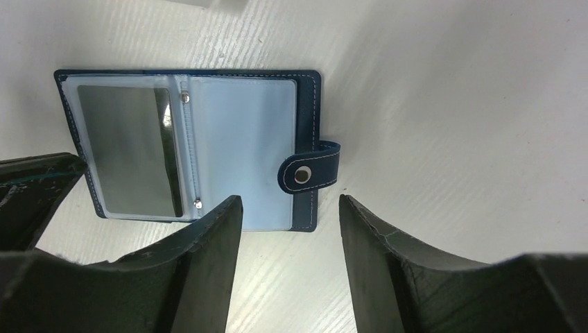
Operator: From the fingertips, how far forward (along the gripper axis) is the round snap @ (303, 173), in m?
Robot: The round snap @ (303, 173) is 0.011 m ahead.
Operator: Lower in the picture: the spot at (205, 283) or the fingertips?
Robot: In the picture, the spot at (205, 283) appears lower than the fingertips.
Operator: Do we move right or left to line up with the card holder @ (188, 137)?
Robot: From what I can see, left.
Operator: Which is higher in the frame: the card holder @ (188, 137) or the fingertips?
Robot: The card holder @ (188, 137) is higher in the frame.
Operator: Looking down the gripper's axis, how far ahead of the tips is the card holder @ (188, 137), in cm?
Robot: Roughly 5.1 cm.
